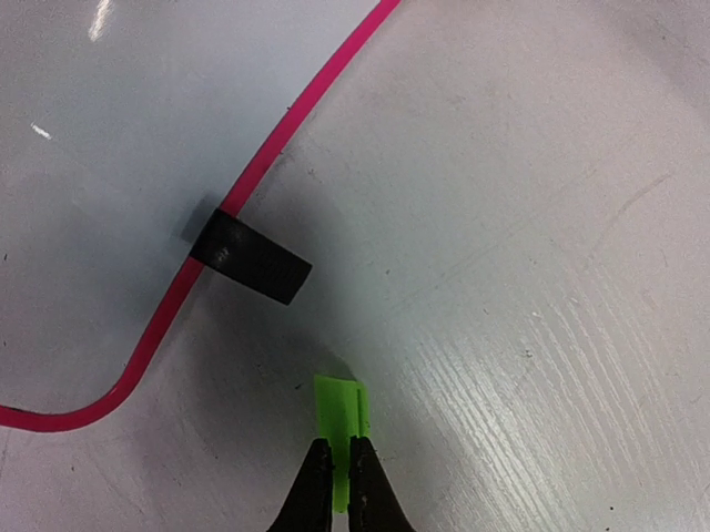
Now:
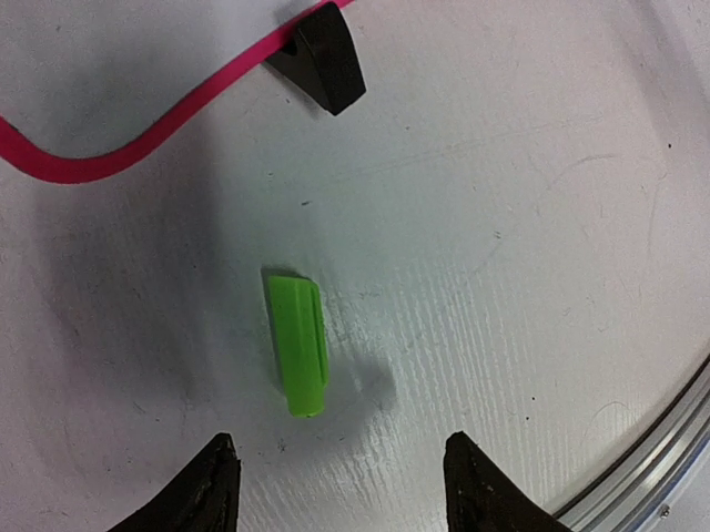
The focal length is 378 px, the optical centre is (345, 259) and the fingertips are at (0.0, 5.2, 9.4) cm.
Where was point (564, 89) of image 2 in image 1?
[576, 125]
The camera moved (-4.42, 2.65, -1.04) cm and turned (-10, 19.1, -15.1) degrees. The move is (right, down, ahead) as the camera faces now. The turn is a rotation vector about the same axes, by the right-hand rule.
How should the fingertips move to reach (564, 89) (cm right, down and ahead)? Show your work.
Same point in image 1: (576, 125)
Lens distortion: too large to triangulate
Depth by eye ≈ 14.4 cm
Right of the camera ≈ 10.2 cm
Down from the camera ≈ -7.9 cm
From the fingertips = (right, down, depth) - fingertips = (10.2, -7.9, 14.4) - (0.0, 5.2, 9.4) = (10.2, -13.1, 5.0) cm
Would closing now pinch that exact spot? no
